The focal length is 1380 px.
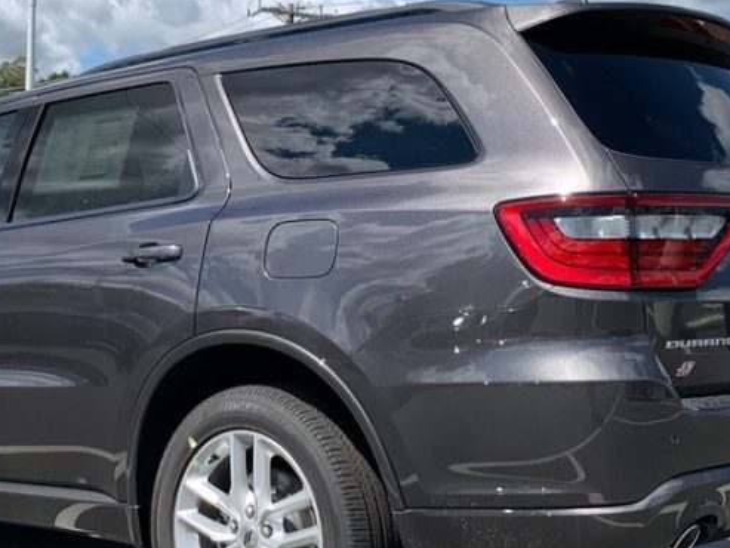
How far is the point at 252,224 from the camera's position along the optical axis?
3.96 metres

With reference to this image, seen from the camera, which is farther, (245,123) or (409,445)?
(245,123)

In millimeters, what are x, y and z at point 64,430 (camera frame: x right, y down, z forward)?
(-948, 492, 4328)

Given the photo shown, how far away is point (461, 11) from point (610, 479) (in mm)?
1434

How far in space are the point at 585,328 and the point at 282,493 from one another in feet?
3.35

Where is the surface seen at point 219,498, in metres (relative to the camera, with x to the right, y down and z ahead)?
(-0.41, 0.64, 3.94)

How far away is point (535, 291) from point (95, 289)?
150cm

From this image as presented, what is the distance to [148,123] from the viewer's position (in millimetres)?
4532

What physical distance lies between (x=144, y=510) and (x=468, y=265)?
4.49 ft

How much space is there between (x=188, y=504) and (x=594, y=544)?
1.23 meters

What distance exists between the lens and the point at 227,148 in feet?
13.9

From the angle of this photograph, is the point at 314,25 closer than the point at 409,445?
No

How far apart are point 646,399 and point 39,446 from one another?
203 cm

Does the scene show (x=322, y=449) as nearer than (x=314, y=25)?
Yes

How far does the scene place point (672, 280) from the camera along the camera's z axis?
3.53m

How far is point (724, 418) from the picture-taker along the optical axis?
3.56 m

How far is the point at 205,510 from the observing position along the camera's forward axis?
4.00 m

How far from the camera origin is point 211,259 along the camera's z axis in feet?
13.1

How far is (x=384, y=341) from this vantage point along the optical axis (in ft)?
11.8

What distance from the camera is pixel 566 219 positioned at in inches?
137

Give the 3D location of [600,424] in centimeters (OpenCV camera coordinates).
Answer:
(57, 36, 336)
